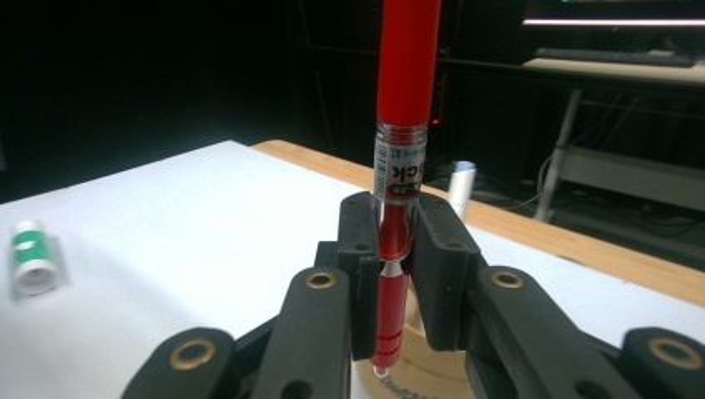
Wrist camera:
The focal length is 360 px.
Operator: What's the depth to the spot at pixel (138, 334), in m? Round it.
Robot: It's 0.3 m away.
Operator: distance camera the spot at pixel (30, 205)
Use m. Round it.
Robot: Somewhere near 0.4 m.
Operator: Which of the spot at pixel (675, 148) and the spot at pixel (59, 180) is at the greater distance from the camera?
Robot: It's the spot at pixel (675, 148).
Operator: Between the spot at pixel (333, 78) and the spot at pixel (441, 77), which is nearer the lens?
Robot: That's the spot at pixel (333, 78).
Operator: At what distance from the camera does the spot at pixel (650, 115) appear, in m? Round it.
Robot: The camera is 1.6 m from the spot at pixel (650, 115).
